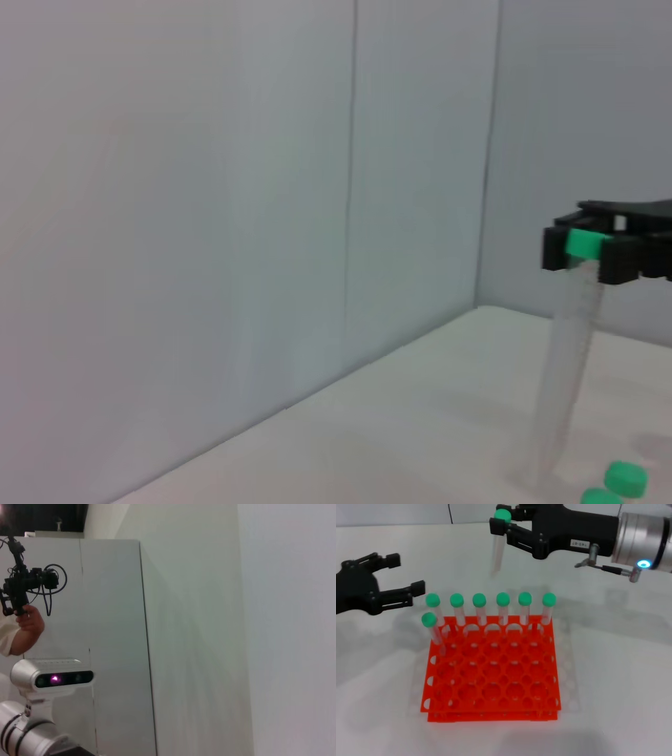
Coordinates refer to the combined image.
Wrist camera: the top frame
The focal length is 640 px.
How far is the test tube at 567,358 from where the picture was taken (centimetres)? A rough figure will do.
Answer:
47 centimetres.
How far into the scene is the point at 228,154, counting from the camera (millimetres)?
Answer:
510 millimetres.
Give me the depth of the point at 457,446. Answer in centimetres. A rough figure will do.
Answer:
59 centimetres.
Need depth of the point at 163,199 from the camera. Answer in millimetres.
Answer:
466 millimetres.
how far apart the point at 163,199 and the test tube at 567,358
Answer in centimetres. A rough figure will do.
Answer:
32 centimetres.
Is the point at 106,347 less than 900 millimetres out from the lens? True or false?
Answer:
True.
